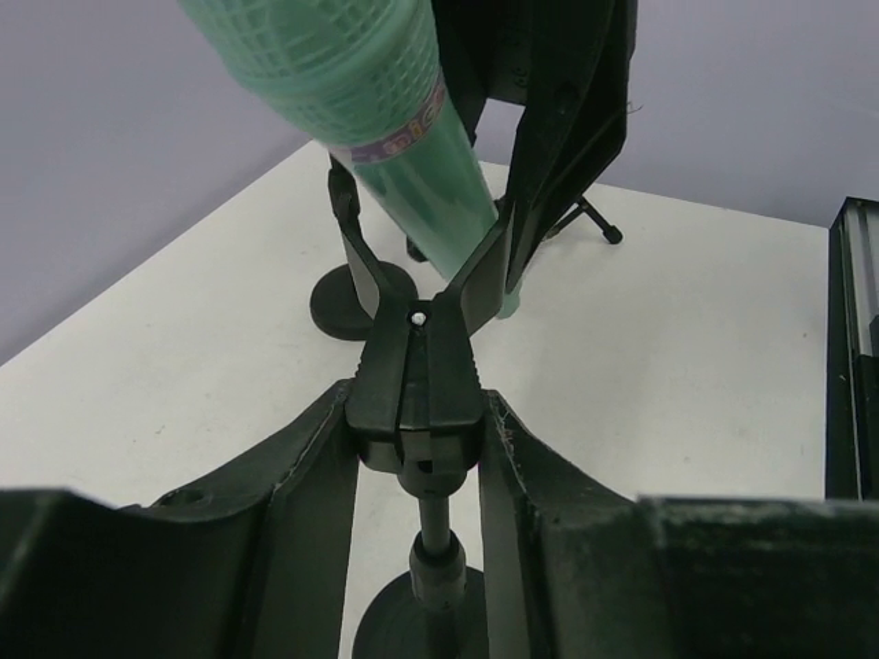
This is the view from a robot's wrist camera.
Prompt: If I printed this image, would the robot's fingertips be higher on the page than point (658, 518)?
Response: Yes.

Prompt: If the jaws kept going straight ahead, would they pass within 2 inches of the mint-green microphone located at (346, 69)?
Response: No.

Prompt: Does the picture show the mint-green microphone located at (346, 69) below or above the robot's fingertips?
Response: Above.

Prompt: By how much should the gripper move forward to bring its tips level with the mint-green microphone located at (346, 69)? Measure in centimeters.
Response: Around 2.8 centimeters.

